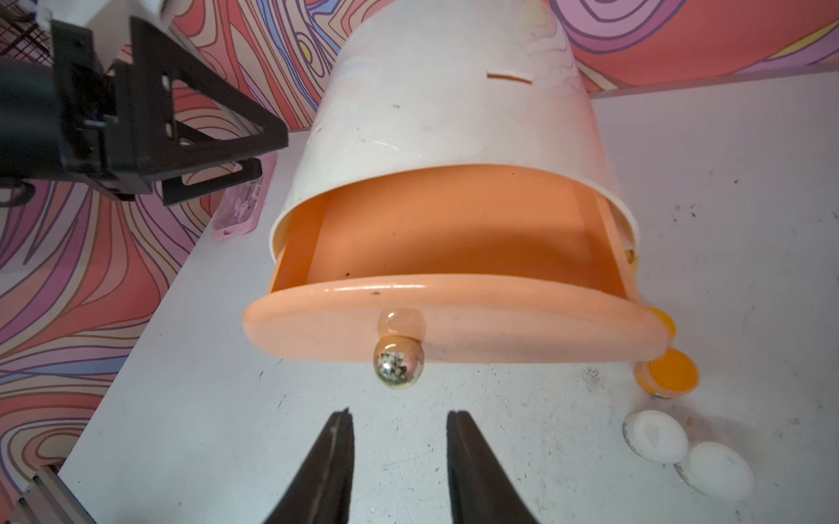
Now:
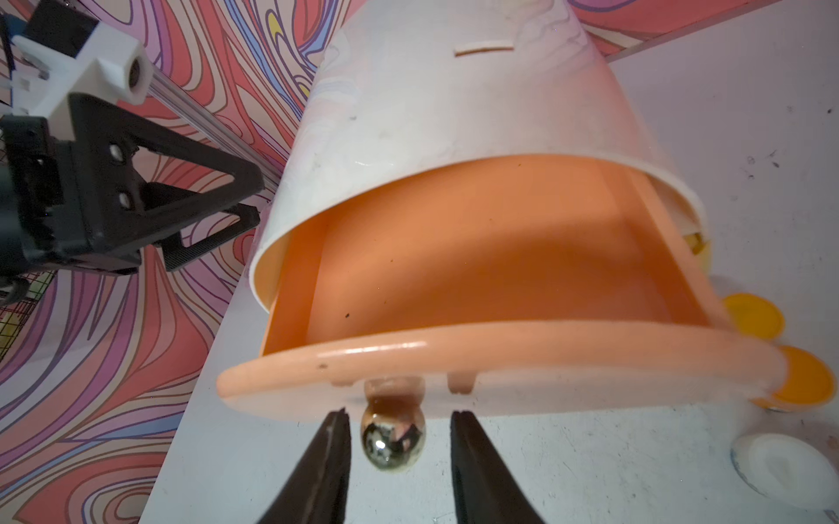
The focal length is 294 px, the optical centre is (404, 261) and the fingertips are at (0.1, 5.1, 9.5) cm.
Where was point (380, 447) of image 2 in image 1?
[388, 369]
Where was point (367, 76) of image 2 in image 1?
[405, 71]
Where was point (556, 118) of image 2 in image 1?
[554, 147]
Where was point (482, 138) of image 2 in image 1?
[505, 149]
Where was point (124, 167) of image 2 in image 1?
[170, 98]
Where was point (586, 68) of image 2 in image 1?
[578, 110]
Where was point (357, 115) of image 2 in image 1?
[399, 105]
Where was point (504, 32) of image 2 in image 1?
[526, 67]
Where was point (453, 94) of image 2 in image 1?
[485, 110]
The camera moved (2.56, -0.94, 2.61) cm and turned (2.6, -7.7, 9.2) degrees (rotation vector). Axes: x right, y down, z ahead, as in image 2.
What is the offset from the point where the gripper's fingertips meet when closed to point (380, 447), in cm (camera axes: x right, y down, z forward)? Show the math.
Match in image 1: (388, 369)
Lens distortion: small
Without the rotation = (388, 369) rotated by (-2.6, 7.7, -9.2) degrees = (447, 383)
Parallax in x = 447 - 380 = 67 px
Pixels from centre = 447 - 404 = 43 px
Depth = (focal length * move right - pixels from centre * move ahead) / parallax = (294 * 2.56 - 43 * 2.61) / 67 = (752.64 - 112.23) / 67 = 640.41 / 67 = 9.6 cm
Right of the camera: about -0.8 cm
Down from the camera: about 5.7 cm
From the fingertips = (right, down, depth) - fingertips = (-0.8, 5.7, 9.6) - (0.1, 5.1, 9.5) = (-0.9, 0.6, 0.1) cm
Would the fingertips close on that exact spot? yes
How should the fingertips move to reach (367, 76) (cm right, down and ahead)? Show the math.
Match in image 1: (405, 71)
Lens distortion: small
Without the rotation = (405, 71) rotated by (-2.6, 7.7, -9.2) degrees = (415, 88)
Parallax in x = 415 - 367 = 48 px
Pixels from centre = 415 - 404 = 11 px
Depth = (focal length * move right - pixels from centre * move ahead) / parallax = (294 * 2.56 - 11 * 2.61) / 48 = (752.64 - 28.71) / 48 = 723.93 / 48 = 15.1 cm
Right of the camera: about -1.9 cm
Down from the camera: about -8.9 cm
From the fingertips = (right, down, depth) - fingertips = (-1.9, -8.9, 15.1) - (0.1, 5.1, 9.5) = (-2.0, -14.0, 5.6) cm
Would the fingertips close on that exact spot? no
